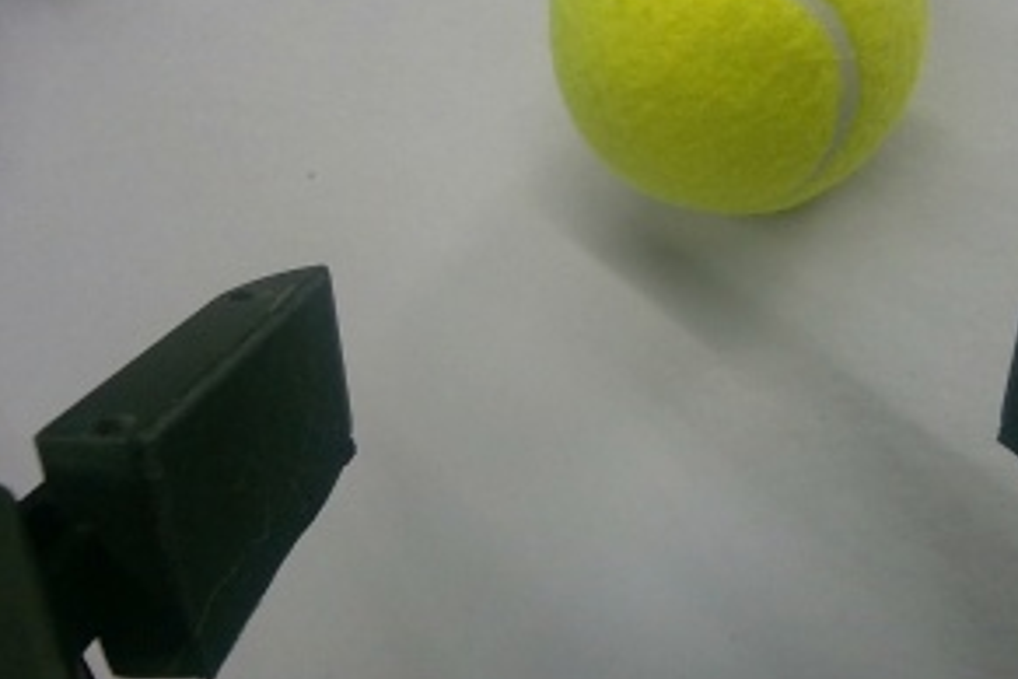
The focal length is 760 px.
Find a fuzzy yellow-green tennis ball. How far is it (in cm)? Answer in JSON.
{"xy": [739, 43], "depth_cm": 10.8}
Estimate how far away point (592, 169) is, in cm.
17.6
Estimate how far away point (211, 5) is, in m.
0.25
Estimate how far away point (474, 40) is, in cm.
20.6
